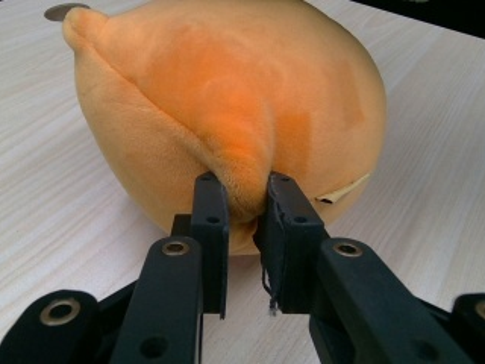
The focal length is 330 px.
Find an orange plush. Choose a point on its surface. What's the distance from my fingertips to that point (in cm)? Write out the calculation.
Where the fingertips would meet: pixel (242, 204), depth ≈ 11.4 cm
Orange plush: pixel (231, 87), depth ≈ 11.8 cm
Forward = object depth - fingertip depth = 11.8 - 11.4 = 0.4 cm
Right of the fingertips ≈ -0.3 cm
Down from the fingertips ≈ -4.2 cm
Straight-line distance = √(forward² + right² + down²) = √(0.4² + (-0.3)² + (-4.2)²) = 4.2 cm
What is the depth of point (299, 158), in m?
0.108
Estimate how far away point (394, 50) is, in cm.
32.2
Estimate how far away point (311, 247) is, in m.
0.076
